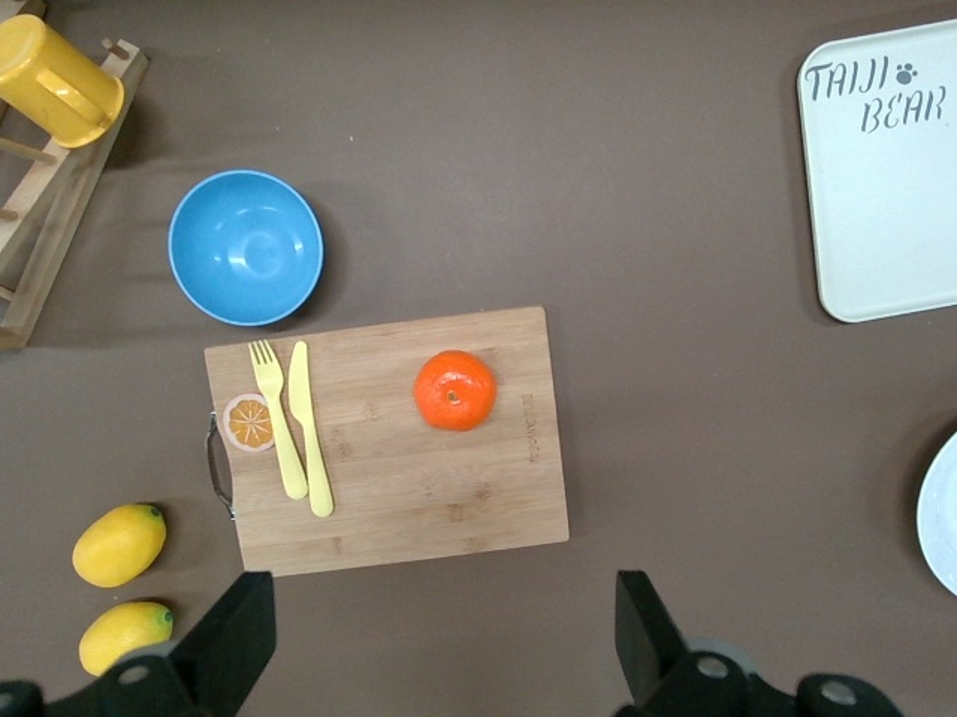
- Given the gripper's current pointing direction, how far ahead of the fingertips is the orange at (456, 389)? (Unit: millimetres)
- 342 mm
- How far should I advance the hand so its fingertips are level with the cutting board at (420, 492)? (Unit: millimetres)
- 402 mm
- For the orange at (456, 389), give the up-or-down offset from the gripper's boresight in the wrist image. (Unit: millimetres)
- 11 mm up
- The cutting board at (420, 492) sideways from the fingers: how far? (Unit: millimetres)
- 52 mm to the left
